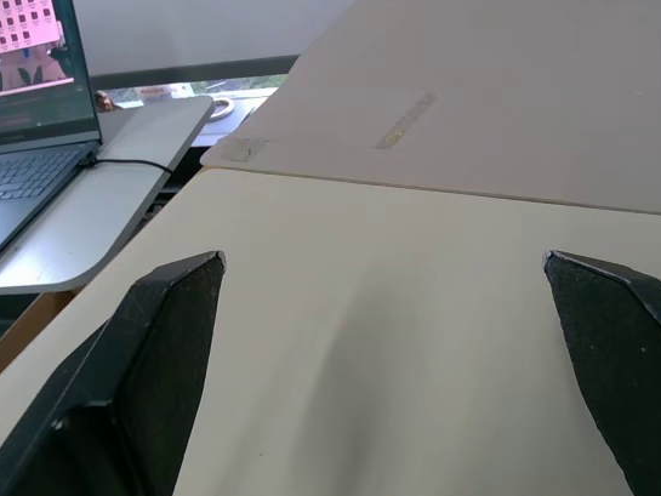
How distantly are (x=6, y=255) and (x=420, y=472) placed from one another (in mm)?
527

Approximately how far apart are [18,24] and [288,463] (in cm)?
80.8

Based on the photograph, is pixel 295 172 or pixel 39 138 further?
pixel 39 138

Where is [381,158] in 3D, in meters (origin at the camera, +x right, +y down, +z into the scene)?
(0.027, -0.048, 0.256)

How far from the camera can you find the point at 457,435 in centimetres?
12.8

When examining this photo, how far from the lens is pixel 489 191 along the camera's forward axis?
0.216 metres

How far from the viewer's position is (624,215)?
0.186 meters

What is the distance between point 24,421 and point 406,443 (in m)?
0.099

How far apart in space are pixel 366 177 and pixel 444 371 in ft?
0.411

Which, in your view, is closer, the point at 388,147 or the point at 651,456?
the point at 651,456

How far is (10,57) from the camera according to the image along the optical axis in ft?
2.363

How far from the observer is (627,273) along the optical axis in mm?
78

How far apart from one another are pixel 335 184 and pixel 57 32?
646 millimetres

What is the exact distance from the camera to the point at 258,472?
0.138 metres

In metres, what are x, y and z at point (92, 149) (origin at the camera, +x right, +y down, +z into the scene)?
(-0.338, -0.140, 0.687)

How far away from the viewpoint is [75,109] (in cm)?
72.1

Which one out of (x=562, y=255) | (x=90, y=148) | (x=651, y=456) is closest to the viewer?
(x=651, y=456)

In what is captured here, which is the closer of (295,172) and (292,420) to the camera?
(292,420)

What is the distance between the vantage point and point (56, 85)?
2.343 feet

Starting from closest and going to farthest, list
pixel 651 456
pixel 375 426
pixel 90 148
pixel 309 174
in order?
pixel 651 456 → pixel 375 426 → pixel 309 174 → pixel 90 148

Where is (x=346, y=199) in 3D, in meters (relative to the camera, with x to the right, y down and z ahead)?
(0.008, -0.024, 0.234)

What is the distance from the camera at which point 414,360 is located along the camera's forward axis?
15.1 cm

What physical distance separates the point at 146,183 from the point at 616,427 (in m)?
0.572
